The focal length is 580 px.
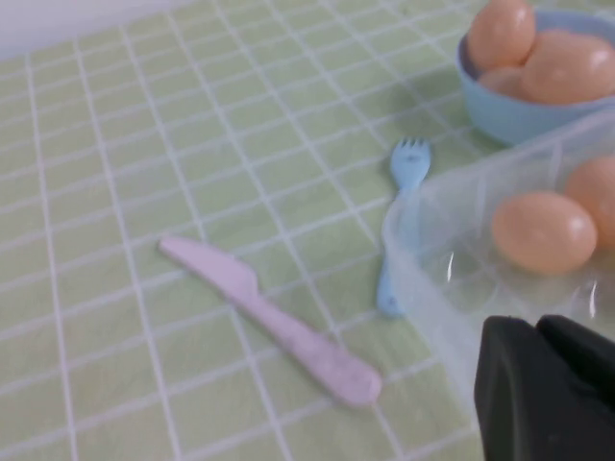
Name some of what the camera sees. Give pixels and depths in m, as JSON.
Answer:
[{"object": "egg box wall", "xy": [432, 259], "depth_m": 0.339}]

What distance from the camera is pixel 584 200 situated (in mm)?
307

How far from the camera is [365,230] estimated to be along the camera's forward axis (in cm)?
37.2

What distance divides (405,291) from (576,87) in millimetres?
165

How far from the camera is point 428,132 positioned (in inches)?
17.00

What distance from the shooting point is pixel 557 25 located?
422 mm

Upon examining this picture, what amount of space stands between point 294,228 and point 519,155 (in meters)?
0.145

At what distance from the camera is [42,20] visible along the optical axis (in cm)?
59.5

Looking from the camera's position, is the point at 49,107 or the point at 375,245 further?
the point at 49,107

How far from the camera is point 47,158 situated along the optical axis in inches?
18.73

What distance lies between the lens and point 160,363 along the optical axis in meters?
0.323

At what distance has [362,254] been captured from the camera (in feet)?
1.172

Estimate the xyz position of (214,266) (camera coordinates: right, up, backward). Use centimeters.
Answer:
(-5.9, -1.9, -36.5)

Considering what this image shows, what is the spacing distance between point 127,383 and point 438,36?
391mm

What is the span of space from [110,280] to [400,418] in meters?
0.201

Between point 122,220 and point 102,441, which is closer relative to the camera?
point 102,441

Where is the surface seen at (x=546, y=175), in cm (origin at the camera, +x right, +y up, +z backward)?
(13.2, 3.4, -32.9)

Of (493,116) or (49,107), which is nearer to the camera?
(493,116)
